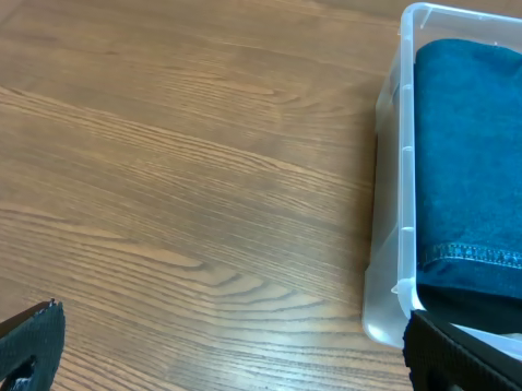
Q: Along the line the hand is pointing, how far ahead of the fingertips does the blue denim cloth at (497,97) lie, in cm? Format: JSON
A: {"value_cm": 29.6}
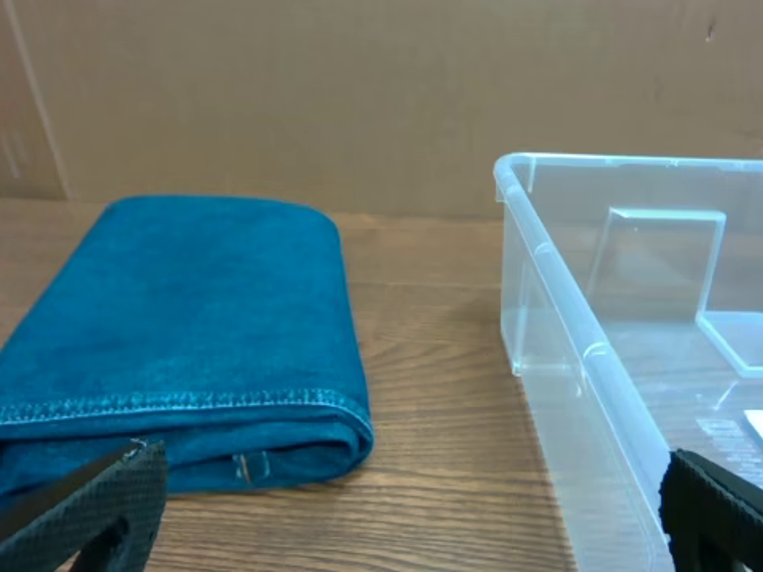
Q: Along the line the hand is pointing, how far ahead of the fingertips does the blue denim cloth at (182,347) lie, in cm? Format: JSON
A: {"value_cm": 17.8}
